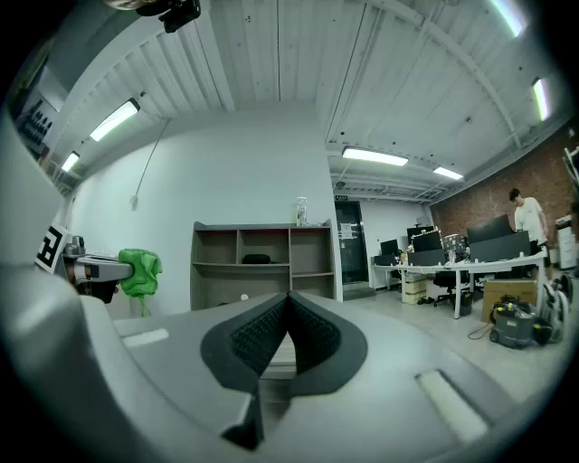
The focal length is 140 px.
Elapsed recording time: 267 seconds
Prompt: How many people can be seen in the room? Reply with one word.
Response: One

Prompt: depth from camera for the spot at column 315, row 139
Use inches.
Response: 45.1 inches

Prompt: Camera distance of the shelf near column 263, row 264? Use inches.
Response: 29.6 inches

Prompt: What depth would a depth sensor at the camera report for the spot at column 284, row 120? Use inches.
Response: 47.2 inches

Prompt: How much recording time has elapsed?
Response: The elapsed recording time is 267 seconds.

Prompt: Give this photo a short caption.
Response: Gripper's view of an office workspace

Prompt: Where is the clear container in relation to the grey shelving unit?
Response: The clear container is on top of the grey shelving unit.

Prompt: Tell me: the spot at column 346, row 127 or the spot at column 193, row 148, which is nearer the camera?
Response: The spot at column 193, row 148

